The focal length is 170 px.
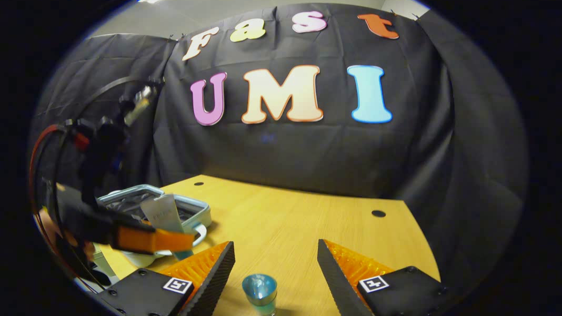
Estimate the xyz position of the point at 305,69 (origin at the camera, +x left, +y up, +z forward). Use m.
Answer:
(-0.116, 0.467, 0.674)

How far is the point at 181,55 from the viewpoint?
830 mm

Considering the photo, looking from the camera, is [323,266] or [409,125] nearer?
[323,266]

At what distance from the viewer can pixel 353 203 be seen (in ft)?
1.99

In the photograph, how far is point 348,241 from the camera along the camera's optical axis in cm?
37.5

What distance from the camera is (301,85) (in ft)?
2.27

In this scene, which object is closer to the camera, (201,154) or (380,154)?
(380,154)

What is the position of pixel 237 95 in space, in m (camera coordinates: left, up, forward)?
(0.212, 0.353, 0.768)

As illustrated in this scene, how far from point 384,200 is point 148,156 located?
4.641ft

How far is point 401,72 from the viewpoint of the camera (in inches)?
20.97

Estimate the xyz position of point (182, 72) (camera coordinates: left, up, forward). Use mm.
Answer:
(643, 659, 843)

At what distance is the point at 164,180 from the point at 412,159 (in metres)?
1.50

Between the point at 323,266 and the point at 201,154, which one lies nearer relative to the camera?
the point at 323,266

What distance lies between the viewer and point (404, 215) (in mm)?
466

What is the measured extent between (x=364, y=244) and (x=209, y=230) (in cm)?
44.4

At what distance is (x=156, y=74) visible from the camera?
2.673 ft

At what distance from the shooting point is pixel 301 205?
0.60m

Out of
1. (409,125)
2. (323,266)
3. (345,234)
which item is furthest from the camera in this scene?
(409,125)

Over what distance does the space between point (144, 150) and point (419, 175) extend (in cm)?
160.0

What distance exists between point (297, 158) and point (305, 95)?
322 mm

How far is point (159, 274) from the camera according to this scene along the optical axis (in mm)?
59

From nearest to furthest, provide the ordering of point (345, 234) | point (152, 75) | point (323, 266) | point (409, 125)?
point (323, 266) → point (345, 234) → point (409, 125) → point (152, 75)

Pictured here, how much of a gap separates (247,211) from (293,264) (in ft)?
0.96
